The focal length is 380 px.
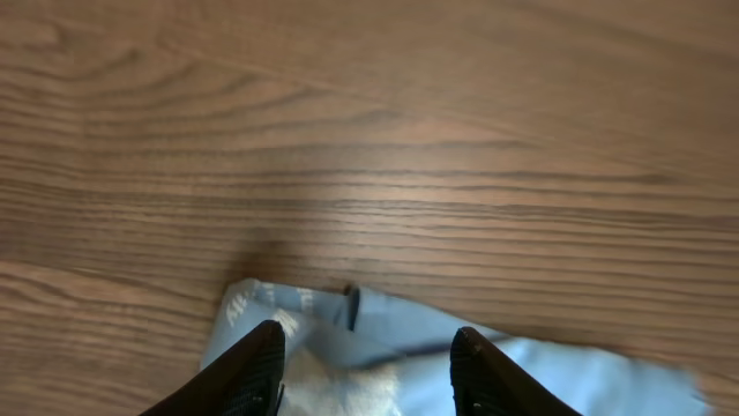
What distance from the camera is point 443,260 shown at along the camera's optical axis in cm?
21.7

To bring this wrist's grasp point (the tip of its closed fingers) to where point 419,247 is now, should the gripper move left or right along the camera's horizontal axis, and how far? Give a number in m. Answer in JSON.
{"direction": "right", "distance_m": 0.029}

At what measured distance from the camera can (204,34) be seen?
0.206 m

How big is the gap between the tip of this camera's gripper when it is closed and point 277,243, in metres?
0.120

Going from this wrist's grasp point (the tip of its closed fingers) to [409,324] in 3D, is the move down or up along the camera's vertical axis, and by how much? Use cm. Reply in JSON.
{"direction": "down", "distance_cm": 3.1}

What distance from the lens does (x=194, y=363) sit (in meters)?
0.194

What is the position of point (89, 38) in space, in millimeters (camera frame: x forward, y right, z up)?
(196, -149, 90)

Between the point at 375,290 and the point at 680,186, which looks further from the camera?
the point at 680,186

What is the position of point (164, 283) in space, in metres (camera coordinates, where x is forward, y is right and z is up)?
(0.194, -0.107, -0.039)

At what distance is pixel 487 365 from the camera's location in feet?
0.234

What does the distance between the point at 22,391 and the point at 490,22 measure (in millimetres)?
322

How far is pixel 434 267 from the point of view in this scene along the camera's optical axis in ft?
0.709

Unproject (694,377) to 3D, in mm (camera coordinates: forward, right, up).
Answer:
(237, 206, -107)

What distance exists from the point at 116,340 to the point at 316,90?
168 mm

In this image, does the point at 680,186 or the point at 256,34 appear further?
the point at 680,186

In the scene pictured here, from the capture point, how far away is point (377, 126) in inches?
8.53

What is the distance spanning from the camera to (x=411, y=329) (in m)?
0.211

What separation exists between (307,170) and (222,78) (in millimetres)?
69

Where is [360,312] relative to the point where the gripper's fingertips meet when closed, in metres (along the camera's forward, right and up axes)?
(0.112, -0.005, -0.023)

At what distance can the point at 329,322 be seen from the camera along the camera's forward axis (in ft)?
0.668

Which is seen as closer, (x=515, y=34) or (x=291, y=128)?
(x=291, y=128)

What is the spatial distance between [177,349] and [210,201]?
0.257ft

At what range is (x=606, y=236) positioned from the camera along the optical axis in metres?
0.234

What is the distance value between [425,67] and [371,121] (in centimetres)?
4.8

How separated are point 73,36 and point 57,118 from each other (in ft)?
0.146
